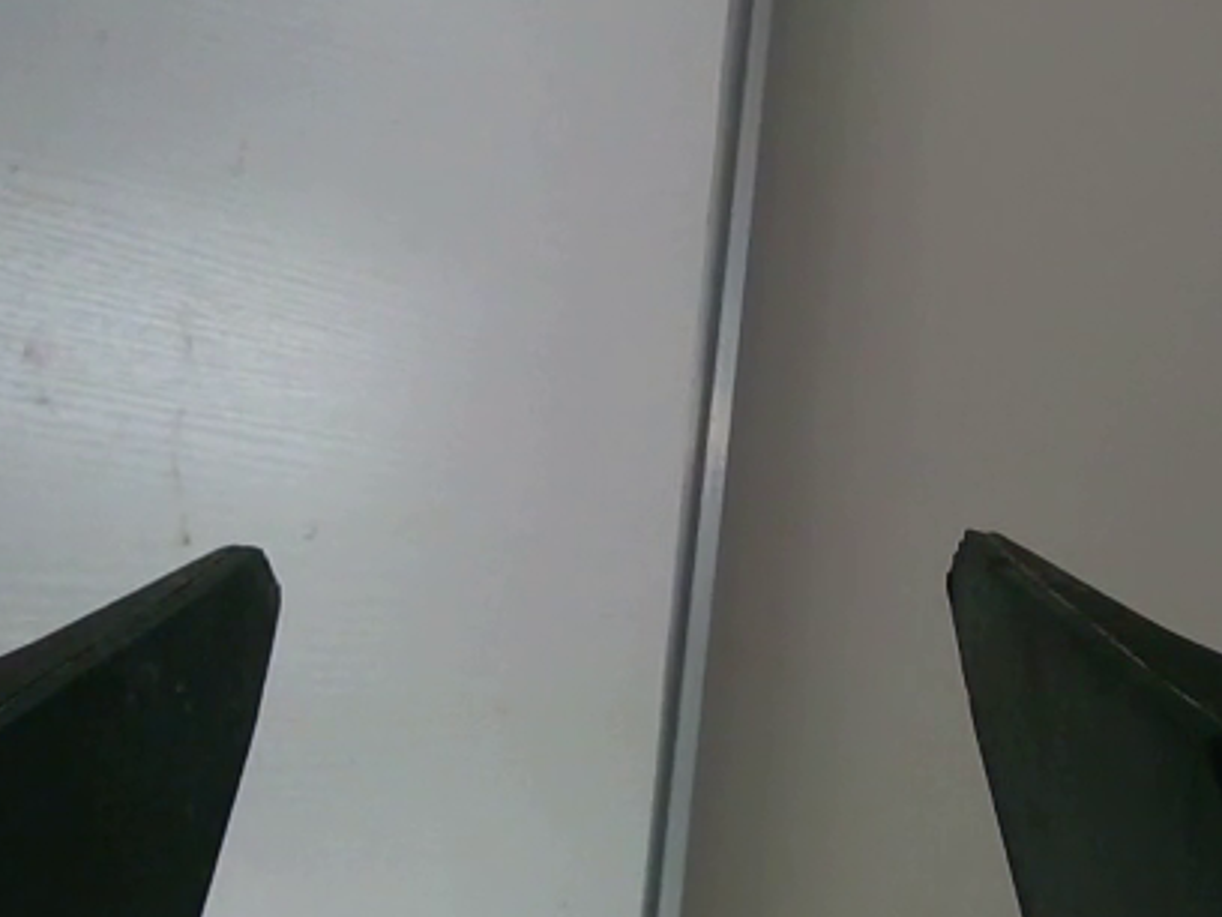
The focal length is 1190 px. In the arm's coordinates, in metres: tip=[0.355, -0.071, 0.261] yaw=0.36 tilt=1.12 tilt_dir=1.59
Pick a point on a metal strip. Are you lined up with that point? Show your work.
Metal strip: pixel (708, 465)
Spot straight below the gripper: (167, 575)
Offset right in the picture ≈ 0.213 m
Offset up in the picture ≈ 0.044 m
Picture right, in the arm's axes = (cos(yaw), sin(yaw)) = (cos(0.36), sin(0.36)) = (0.936, 0.352)
Picture up, in the arm's axes = (-sin(yaw), cos(yaw)) = (-0.352, 0.936)
Move = offset right × picture right + offset up × picture up = 0.213 × (0.936, 0.352) + 0.044 × (-0.352, 0.936) = (0.184, 0.116) m
Goal = tip + move = (0.355, -0.071) + (0.184, 0.116) = (0.539, 0.045) m
Length of the move = √(0.184² + 0.116²) = 0.218 m
Lined up (within 0.02 m)? 0.218 ≥ 0.02, so no
